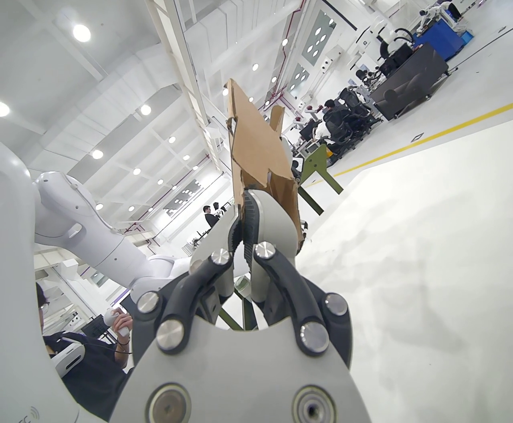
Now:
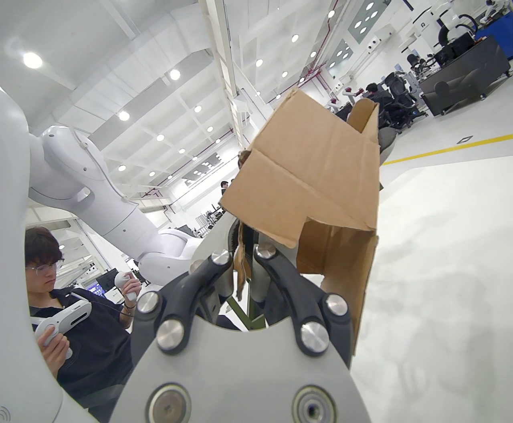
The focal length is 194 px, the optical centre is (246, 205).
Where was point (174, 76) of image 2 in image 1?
[145, 111]
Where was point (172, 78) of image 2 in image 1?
[143, 113]
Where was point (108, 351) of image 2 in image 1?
[107, 391]
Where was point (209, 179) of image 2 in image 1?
[191, 206]
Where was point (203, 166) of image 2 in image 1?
[184, 194]
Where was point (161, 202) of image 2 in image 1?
[143, 236]
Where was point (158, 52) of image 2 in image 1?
[127, 91]
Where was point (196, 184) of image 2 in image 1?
[178, 213]
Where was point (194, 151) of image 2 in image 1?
[173, 180]
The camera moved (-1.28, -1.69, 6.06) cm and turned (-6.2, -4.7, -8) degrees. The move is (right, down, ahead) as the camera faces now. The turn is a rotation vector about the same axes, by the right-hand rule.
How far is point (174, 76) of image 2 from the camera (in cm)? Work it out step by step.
In image 1: (145, 111)
Lens distortion: small
Corrected for the turn = (145, 111) rotated by (6.2, 4.7, 8) degrees = (174, 75)
Shift in y = 75 - 76 = -1 px, too small to triangulate
Depth by eye ≈ 395.7 cm
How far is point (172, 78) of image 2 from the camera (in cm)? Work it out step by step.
In image 1: (143, 113)
Lens distortion: small
Corrected for the turn = (143, 113) rotated by (6.2, 4.7, 8) degrees = (172, 77)
Shift in y = 77 - 78 = -1 px, too small to triangulate
Depth by eye ≈ 396.8 cm
